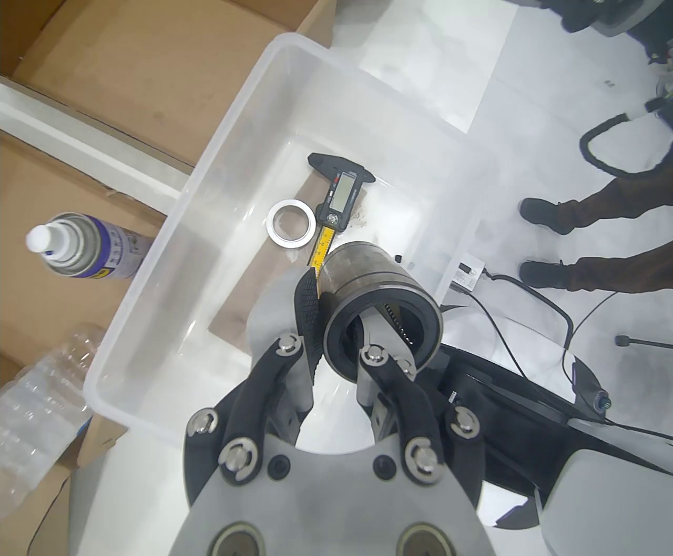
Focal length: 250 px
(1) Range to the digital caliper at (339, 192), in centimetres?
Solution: Close to 25.4 cm.
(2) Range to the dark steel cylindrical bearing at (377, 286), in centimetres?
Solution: Close to 10.8 cm.
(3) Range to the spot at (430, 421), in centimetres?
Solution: Close to 6.8 cm.
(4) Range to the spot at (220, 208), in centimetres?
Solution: Close to 20.8 cm.
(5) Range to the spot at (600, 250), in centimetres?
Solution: Close to 109.0 cm.
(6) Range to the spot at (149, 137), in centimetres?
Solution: Close to 24.8 cm.
